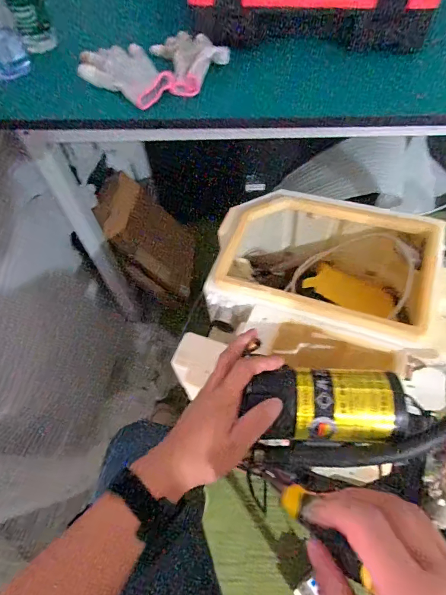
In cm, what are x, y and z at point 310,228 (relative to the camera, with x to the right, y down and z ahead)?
(16.9, -13.3, 70.8)

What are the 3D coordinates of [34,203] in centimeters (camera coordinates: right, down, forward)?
(-38.7, -19.3, 75.5)

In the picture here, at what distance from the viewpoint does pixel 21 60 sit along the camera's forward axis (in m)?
0.61

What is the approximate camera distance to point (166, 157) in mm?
1256

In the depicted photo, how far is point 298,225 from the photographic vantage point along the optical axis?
0.71m

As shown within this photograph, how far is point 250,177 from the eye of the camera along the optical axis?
130.4 centimetres

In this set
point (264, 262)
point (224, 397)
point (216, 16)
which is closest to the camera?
point (224, 397)

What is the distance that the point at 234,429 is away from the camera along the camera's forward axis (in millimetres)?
345

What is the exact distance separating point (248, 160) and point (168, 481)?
1.15 m

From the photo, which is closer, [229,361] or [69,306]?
[229,361]

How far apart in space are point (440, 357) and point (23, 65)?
78.3cm

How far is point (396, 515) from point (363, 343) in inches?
11.99

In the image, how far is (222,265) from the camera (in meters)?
0.57

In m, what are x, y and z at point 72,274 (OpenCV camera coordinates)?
(-0.372, -0.058, 0.906)

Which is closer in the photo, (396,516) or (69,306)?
(396,516)

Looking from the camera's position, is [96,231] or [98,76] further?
[96,231]

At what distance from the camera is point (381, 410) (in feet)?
1.17

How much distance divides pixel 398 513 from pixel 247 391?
17.3cm

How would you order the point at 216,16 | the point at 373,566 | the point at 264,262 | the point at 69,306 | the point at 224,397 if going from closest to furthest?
1. the point at 373,566
2. the point at 224,397
3. the point at 216,16
4. the point at 264,262
5. the point at 69,306

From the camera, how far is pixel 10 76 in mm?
608

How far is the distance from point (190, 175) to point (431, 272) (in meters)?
0.97

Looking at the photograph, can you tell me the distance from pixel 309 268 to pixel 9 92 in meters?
0.61

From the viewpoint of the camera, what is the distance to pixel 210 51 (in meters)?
0.57
